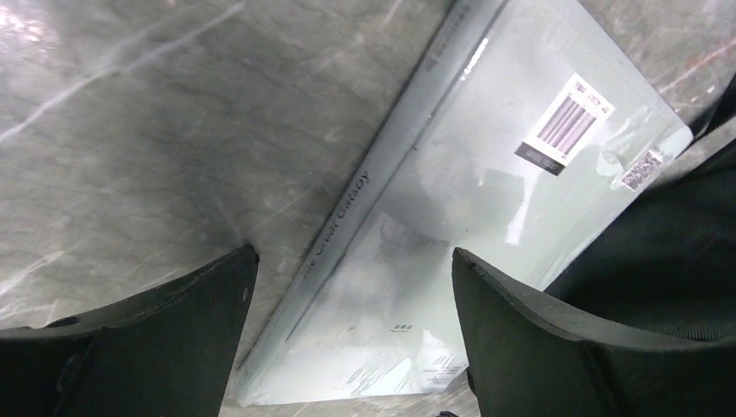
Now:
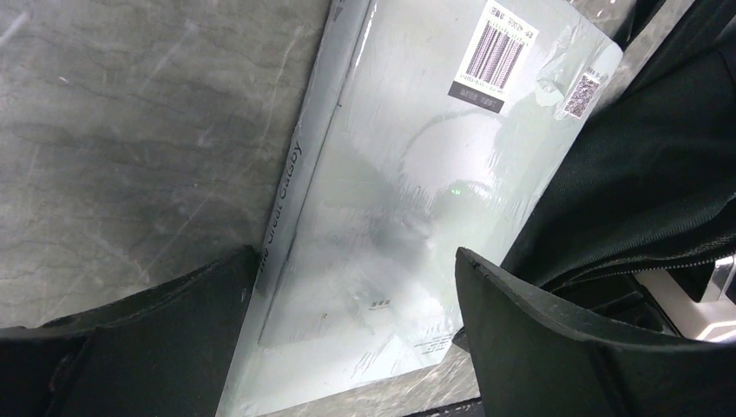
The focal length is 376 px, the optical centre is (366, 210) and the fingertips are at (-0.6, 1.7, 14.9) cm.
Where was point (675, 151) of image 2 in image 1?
[730, 246]
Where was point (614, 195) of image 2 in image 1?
[656, 271]
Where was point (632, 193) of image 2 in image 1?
[675, 273]
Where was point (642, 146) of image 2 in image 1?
[696, 232]
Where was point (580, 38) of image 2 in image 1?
[653, 119]
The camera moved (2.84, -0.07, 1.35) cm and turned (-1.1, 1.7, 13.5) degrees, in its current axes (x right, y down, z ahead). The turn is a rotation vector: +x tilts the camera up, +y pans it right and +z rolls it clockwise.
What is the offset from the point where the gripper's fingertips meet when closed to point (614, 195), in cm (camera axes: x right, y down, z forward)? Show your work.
Match in image 1: (656, 271)
Lens distortion: small
Without the rotation = (656, 271) rotated by (1.1, -1.7, -13.5) degrees = (644, 196)
Shift in x = 644 - 614 = 30 px
Pixels from centre = 644 - 366 = 278 px
Depth = (focal length * move right - pixels from centre * move ahead) / shift = (376 * 2.84 - 278 * 1.35) / 30 = (1067.84 - 375.3) / 30 = 692.54 / 30 = 23.1 cm
Right of the camera ~ 15.4 cm
Down from the camera ~ -0.9 cm
From the fingertips = (right, down, depth) - fingertips = (15.4, -0.9, 23.1) - (-0.6, 1.7, 14.9) = (16.0, -2.6, 8.2) cm
Between the fingers? no
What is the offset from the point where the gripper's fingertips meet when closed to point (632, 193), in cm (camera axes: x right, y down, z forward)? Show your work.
Match in image 1: (675, 273)
Lens distortion: small
Without the rotation = (675, 273) rotated by (1.1, -1.7, -13.5) degrees = (662, 194)
Shift in x = 662 - 632 = 30 px
Pixels from centre = 662 - 366 = 296 px
Depth = (focal length * move right - pixels from centre * move ahead) / shift = (376 * 2.84 - 296 * 1.35) / 30 = (1067.84 - 399.6) / 30 = 668.24 / 30 = 22.3 cm
Right of the camera ~ 16.0 cm
Down from the camera ~ -1.1 cm
From the fingertips = (right, down, depth) - fingertips = (16.0, -1.1, 22.3) - (-0.6, 1.7, 14.9) = (16.6, -2.8, 7.4) cm
Between the fingers? no
